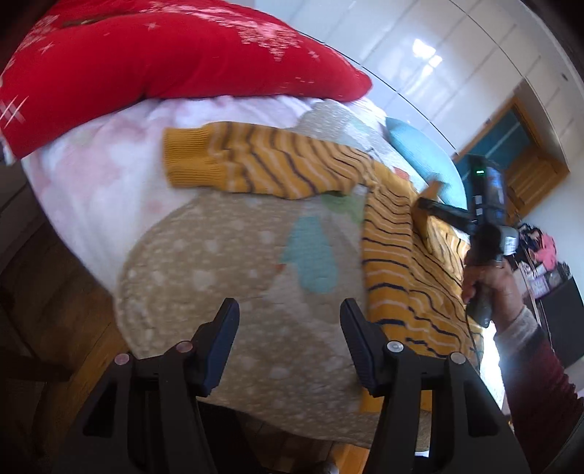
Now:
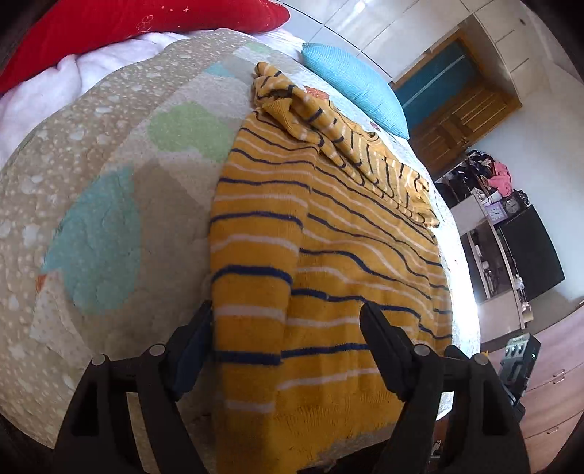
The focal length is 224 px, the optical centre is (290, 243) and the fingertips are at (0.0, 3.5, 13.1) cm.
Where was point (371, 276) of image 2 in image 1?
[434, 312]
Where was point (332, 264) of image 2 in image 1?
[418, 297]
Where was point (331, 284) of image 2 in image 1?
[417, 308]
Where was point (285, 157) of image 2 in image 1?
[393, 229]
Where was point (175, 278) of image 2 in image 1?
[351, 285]
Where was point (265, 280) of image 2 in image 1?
[399, 292]
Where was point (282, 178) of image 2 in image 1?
[396, 243]
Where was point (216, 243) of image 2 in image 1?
[370, 272]
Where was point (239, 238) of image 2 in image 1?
[386, 271]
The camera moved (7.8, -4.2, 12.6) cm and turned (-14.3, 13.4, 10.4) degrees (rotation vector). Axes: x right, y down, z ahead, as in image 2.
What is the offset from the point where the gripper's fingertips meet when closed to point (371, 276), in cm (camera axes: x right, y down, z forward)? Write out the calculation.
In image 1: (434, 312)
Lens distortion: too large to triangulate
Depth ≈ 18.8 cm
Right of the camera ≈ 7.2 cm
Down from the camera ≈ 3.0 cm
From the fingertips = (right, down, depth) - fingertips = (7.2, 3.0, 18.8) - (0.0, 3.5, 13.1) = (7.2, -0.5, 5.7) cm
Between the fingers? no
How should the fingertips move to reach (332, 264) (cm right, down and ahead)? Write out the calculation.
In image 1: (418, 297)
Lens distortion: too large to triangulate
Depth ≈ 16.5 cm
Right of the camera = (x - centre x) · depth / focal length = (332 - 290) · 16.5 / 224 = 3.1 cm
Down from the camera = (y - centre y) · depth / focal length = (264 - 243) · 16.5 / 224 = 1.5 cm
From the fingertips = (right, down, depth) - fingertips = (3.1, 1.5, 16.5) - (0.0, 3.5, 13.1) = (3.1, -2.0, 3.4) cm
Between the fingers? no
